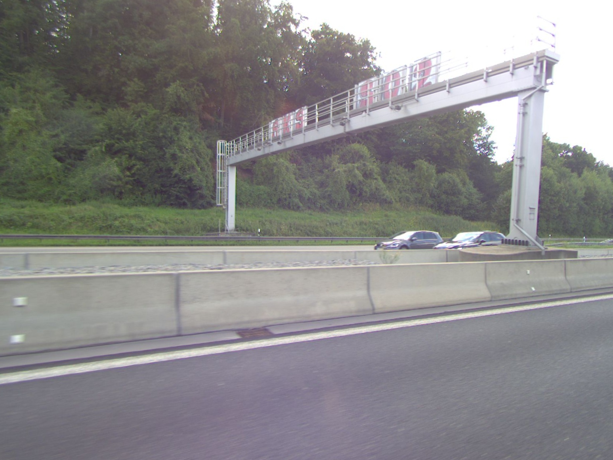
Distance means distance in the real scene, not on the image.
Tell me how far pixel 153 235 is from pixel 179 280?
25.8 m

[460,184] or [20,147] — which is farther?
[460,184]

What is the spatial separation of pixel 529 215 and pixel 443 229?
4407 centimetres

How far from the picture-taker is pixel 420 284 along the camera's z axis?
8.13 metres

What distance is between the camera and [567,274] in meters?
11.0

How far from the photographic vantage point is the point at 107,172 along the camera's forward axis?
3960 centimetres

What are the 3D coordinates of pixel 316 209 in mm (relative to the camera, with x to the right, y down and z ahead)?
(1294, -2472, 50447)

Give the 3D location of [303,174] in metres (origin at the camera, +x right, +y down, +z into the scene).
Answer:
(-0.38, -7.64, 56.11)

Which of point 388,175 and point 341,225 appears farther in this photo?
point 388,175

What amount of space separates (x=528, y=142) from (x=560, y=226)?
75.9m

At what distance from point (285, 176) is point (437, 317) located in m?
44.3

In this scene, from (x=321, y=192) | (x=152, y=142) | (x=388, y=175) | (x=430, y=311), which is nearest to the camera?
(x=430, y=311)

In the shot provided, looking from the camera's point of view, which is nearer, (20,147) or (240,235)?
(240,235)

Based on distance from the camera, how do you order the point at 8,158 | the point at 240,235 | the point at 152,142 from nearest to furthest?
the point at 240,235, the point at 8,158, the point at 152,142

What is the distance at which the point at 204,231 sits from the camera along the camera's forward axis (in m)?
33.9

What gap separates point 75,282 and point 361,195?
52.3 metres

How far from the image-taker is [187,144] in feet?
140

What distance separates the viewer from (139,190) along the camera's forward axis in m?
43.9

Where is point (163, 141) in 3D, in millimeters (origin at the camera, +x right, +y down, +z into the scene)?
(-15989, -9508, 43895)

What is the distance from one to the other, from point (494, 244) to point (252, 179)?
4098cm

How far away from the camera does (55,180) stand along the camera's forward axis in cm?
3874

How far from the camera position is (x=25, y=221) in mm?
11814

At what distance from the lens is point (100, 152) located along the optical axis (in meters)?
40.8
